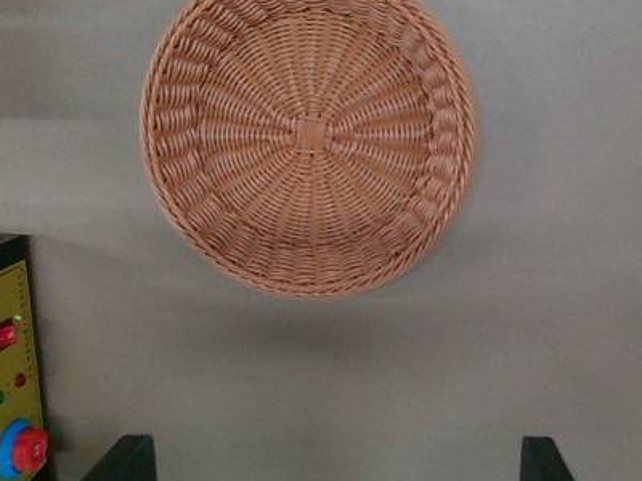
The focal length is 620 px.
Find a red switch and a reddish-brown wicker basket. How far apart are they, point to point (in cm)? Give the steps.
Red switch: pixel (5, 335), depth ≈ 57.8 cm
Reddish-brown wicker basket: pixel (308, 127), depth ≈ 57.5 cm
Difference across the image ≈ 34.4 cm
Depth difference = 57.8 - 57.5 = 0.3 cm
Straight-line distance = √(difference across the image² + depth difference²) = √(34.4² + 0.3²) = 34.4 cm
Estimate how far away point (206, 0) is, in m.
0.510
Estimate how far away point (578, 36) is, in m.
0.566
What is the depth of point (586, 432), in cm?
66.6
